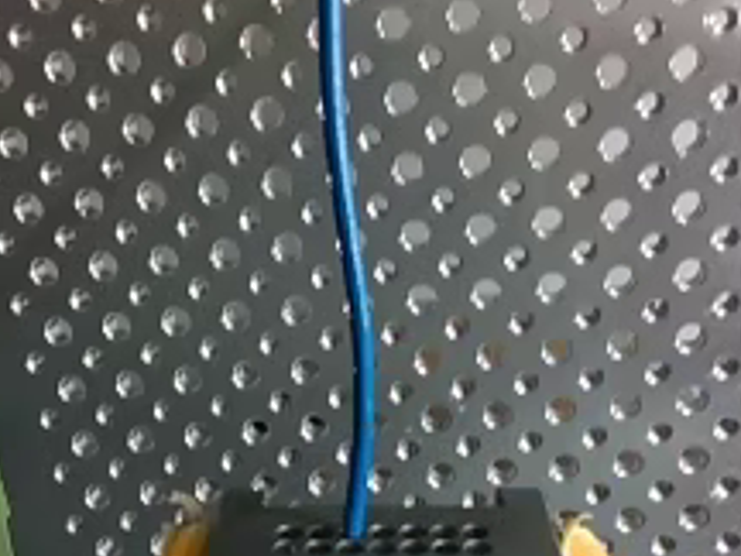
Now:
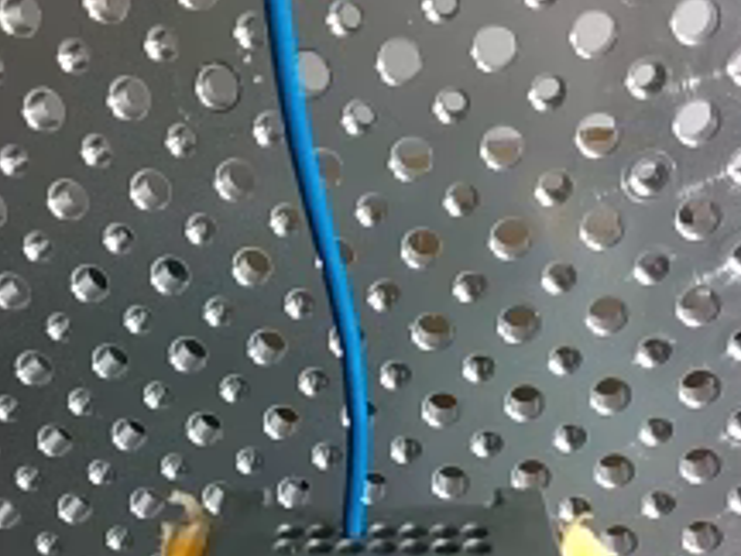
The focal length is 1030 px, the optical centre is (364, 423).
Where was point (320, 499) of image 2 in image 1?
out of view
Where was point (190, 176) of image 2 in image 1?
[409, 472]
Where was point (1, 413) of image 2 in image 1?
out of view
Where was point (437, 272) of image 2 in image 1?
hidden
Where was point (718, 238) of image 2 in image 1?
out of view
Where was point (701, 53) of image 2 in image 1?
out of view
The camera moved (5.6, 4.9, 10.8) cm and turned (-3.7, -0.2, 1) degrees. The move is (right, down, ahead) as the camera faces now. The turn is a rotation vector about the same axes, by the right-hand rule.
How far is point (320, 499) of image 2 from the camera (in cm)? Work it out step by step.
Match in image 1: out of view, so can't triangulate
Depth: about 26.6 cm
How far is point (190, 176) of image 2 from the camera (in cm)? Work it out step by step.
Match in image 1: (409, 472)
Lens distortion: small
Corrected for the turn = (409, 472) rotated by (3.7, 0.2, -1) degrees = (413, 405)
Disparity in y = 405 - 176 = 229 px
Pixels from centre = 405 - 423 = -18 px
Depth = (focal length * move down - pixels from centre * move ahead) / disparity = (1030 * 4.9 - (-18) * 10.8) / 229 = (5047 - (-194.4)) / 229 = 5241.4 / 229 = 22.9 cm
